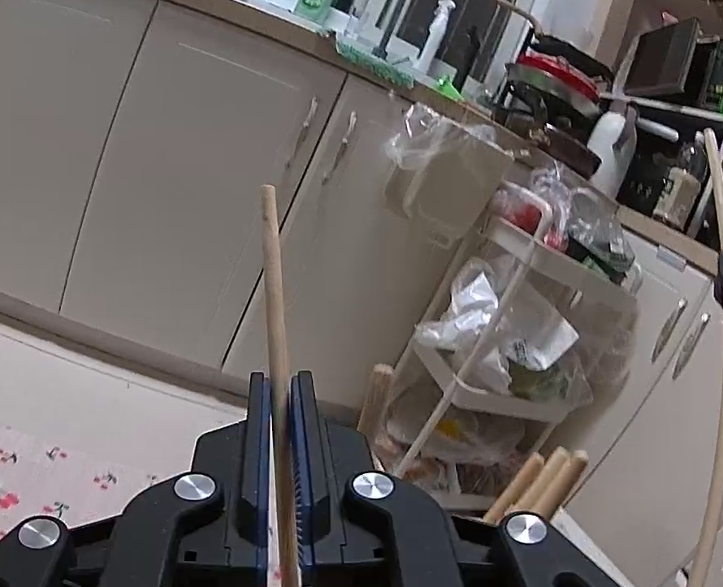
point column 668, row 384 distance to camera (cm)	86.9
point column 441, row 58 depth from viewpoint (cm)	144.1
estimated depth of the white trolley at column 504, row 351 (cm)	87.3
